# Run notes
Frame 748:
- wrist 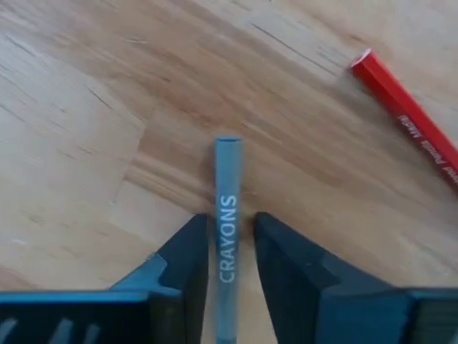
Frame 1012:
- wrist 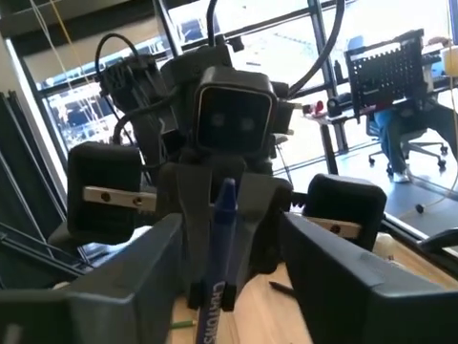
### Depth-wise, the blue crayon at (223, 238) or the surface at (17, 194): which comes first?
the blue crayon at (223, 238)

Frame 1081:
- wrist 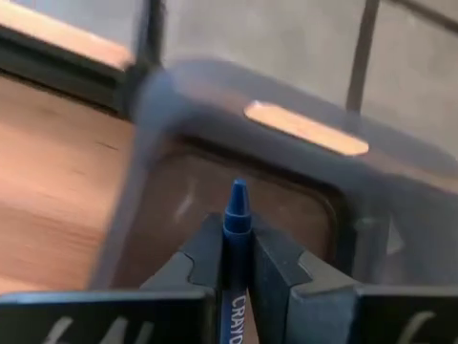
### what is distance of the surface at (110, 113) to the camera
17.8 cm

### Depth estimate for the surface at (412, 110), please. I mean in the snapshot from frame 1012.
280.9 cm

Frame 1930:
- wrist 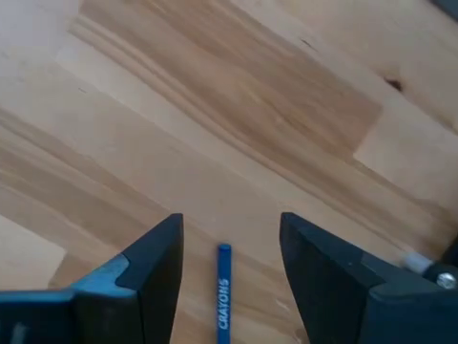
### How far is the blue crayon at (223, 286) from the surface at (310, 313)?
11.5 cm

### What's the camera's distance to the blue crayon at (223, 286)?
19.2 cm

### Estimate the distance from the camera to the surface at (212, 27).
16.9 cm

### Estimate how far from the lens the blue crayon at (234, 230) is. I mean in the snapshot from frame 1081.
8.8 cm

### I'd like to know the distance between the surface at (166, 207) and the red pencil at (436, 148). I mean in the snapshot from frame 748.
8.7 cm

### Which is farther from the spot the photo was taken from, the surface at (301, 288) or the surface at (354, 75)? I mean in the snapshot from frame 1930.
the surface at (354, 75)

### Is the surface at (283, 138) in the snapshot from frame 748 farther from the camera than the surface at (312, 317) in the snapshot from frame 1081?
yes

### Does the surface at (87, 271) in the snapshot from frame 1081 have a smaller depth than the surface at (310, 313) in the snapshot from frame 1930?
no

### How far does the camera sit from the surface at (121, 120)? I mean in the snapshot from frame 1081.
18.0 cm

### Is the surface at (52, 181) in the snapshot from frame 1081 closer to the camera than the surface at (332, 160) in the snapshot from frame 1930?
yes

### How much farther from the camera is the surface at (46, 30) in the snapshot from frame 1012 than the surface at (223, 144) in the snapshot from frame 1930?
304.3 cm

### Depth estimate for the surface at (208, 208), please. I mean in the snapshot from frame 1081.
18.3 cm

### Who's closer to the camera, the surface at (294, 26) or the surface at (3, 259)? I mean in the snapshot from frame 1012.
the surface at (3, 259)

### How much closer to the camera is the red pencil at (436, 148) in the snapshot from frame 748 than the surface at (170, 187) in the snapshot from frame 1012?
8.3 cm

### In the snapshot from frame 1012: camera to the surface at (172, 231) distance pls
8.6 cm

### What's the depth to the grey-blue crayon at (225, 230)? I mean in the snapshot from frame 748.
9.9 cm

